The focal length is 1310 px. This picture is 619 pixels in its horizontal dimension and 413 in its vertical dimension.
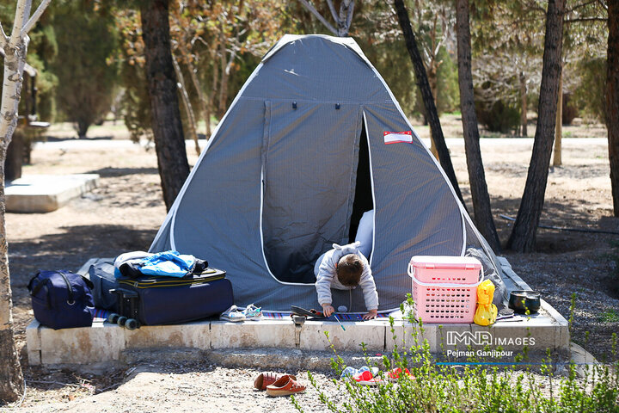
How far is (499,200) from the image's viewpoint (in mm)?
24391

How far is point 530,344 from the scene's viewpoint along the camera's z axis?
9.02 m

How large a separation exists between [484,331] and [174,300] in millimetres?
2125

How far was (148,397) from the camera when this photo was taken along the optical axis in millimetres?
7621

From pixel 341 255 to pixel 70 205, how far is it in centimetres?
1643

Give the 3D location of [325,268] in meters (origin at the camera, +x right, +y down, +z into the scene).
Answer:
(0.11, 0.45, 9.47)

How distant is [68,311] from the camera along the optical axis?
883cm

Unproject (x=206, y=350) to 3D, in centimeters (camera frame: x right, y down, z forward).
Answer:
(-71, 99, 904)

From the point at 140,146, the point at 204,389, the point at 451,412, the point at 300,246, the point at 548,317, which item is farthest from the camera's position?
the point at 140,146

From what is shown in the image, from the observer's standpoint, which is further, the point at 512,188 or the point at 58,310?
the point at 512,188

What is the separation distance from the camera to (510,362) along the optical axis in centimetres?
881

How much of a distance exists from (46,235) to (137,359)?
11360 mm

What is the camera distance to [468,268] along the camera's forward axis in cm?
896

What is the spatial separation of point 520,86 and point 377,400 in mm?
44318

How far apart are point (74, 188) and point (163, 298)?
17.8 metres

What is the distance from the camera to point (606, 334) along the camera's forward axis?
9969 millimetres

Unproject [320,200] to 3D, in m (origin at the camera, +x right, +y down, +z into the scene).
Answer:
(0.09, -0.05, 11.39)

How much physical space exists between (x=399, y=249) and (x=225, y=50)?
17039 millimetres

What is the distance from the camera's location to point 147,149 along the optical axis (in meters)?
37.3

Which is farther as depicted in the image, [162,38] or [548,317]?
[162,38]

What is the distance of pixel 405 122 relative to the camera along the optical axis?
11055 millimetres

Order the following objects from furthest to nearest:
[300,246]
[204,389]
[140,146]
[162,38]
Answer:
[140,146]
[162,38]
[300,246]
[204,389]

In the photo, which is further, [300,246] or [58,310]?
[300,246]
